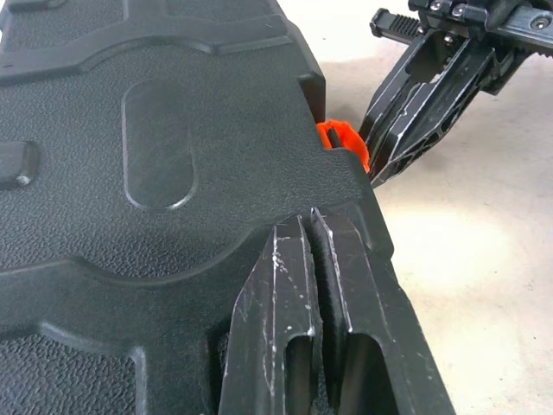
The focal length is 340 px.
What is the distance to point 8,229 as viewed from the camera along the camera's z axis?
9.9 centimetres

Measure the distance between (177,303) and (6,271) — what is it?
0.05 metres

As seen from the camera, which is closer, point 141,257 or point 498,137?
point 141,257

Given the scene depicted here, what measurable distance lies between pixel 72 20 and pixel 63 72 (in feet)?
0.12

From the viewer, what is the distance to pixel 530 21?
0.404ft

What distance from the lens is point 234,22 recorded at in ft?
0.49

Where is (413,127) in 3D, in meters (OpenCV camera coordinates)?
(0.057, -0.034, 0.142)

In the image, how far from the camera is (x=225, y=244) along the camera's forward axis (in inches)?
3.83

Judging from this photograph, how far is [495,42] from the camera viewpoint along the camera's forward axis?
0.446 ft

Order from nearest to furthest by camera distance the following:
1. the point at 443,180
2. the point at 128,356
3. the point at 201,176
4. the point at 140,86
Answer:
the point at 128,356
the point at 201,176
the point at 140,86
the point at 443,180

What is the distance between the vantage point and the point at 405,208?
15.7 cm

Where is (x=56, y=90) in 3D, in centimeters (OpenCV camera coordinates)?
(-8.6, -4.6, 13.1)

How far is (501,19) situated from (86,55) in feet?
0.54

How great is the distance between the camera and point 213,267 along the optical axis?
0.09 m

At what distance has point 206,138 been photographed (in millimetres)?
118

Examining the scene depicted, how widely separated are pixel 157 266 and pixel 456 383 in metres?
0.11

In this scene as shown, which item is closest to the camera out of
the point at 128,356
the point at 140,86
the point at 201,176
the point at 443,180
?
the point at 128,356

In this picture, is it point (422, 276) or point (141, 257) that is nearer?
point (141, 257)

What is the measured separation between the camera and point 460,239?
150 millimetres

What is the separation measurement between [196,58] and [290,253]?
106 millimetres

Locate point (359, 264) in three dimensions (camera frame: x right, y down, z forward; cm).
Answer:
(1.6, 1.1, 6.8)

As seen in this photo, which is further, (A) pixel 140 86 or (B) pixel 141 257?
(A) pixel 140 86
